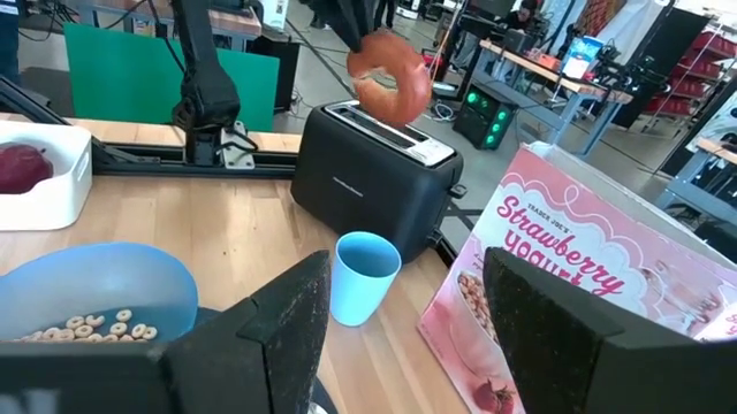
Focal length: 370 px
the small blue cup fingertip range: 15 inches
